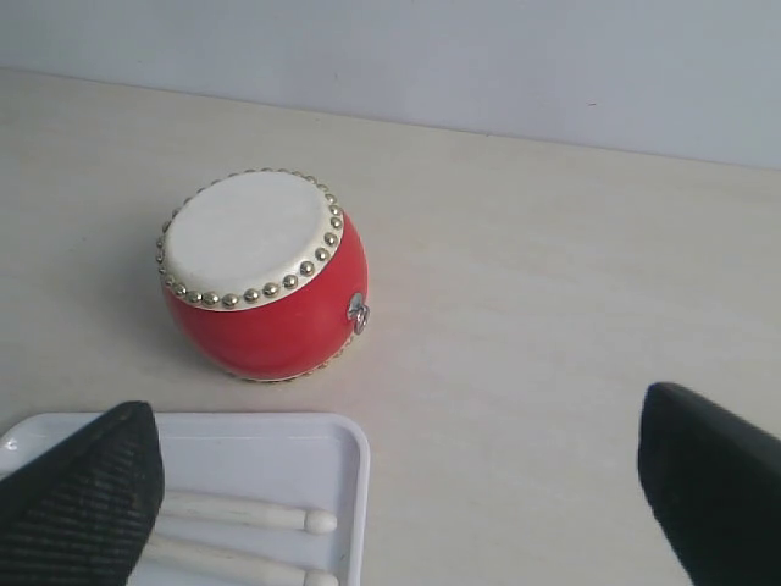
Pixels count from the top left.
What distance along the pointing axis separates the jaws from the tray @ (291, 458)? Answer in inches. 8.9 inches
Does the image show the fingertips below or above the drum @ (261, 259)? below
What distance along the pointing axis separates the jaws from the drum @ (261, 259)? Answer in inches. 9.8 inches
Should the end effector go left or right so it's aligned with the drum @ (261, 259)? left
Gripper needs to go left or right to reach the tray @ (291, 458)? left
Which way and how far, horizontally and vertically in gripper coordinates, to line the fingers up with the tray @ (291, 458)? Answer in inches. 2.5 inches to the left, 7.1 inches down
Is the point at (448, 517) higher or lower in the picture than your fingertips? lower
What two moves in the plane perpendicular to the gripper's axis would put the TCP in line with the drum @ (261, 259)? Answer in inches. 3.0 inches to the left, 2.0 inches down
